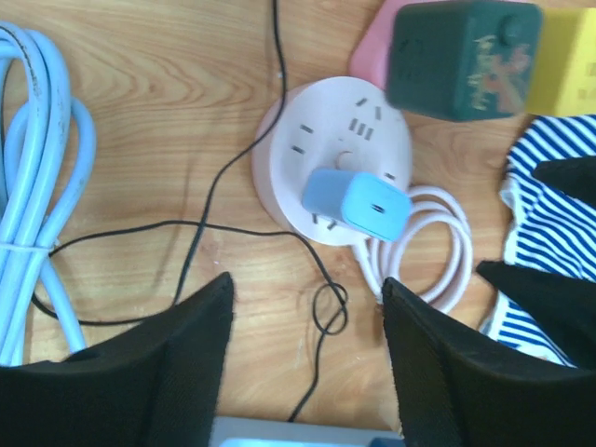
The actual distance between the socket @ (325,130) and the plug @ (358,199) is close to two inches.
The distance between the camera and the socket @ (325,130) comes out to nine inches.
The depth of the point at (492,314) is fourteen inches.
The depth at the plug @ (358,199) is eight inches.
Relative to the camera, the point at (283,83) is deeper than the point at (0,291) by three inches.
In terms of distance to the camera, between the point at (30,280) and the point at (264,399) the larger belongs to the point at (264,399).
The picture puts the point at (312,94) at a depth of nine inches.
